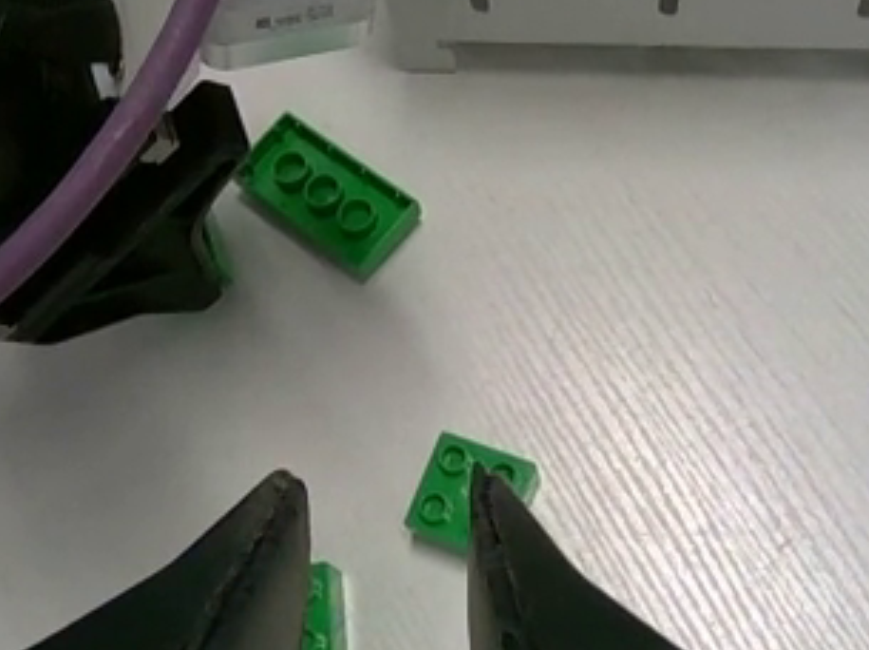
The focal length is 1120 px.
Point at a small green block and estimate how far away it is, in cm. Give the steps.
Position in the image: (297, 175)
Edge pixels: (300, 236), (355, 157)
Apparent size = sqrt((355 - 300)**2 + (236 - 157)**2) = 96 px
Real size ~ 3.5 cm
Distance = focal length * real size / apparent size = 1120 * 3.5 / 96 = 40.8 cm
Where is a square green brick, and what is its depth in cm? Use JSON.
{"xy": [329, 631], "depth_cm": 33.0}
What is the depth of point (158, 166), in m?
0.28
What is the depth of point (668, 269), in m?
0.37
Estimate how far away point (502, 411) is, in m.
0.36
